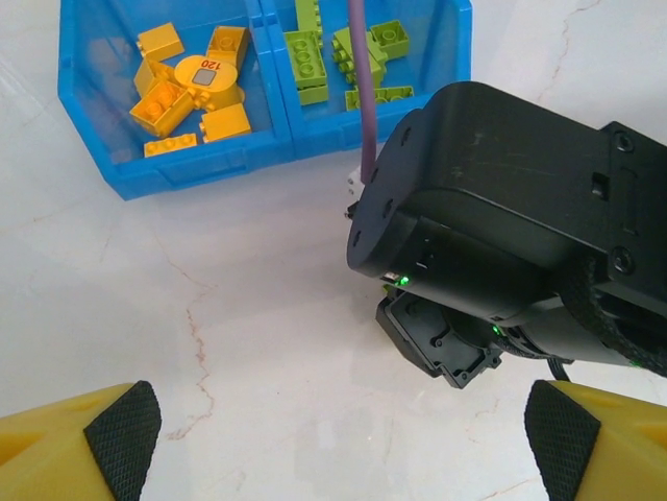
A gripper closing on the lime green lego at (390, 36) needs an opening of about 3.0 centimeters.
The distance between the lens and the blue bin at (100, 57) is 34.2 centimeters.
The distance between the lens and the lime green lego at (390, 36) is 41.7 centimeters.
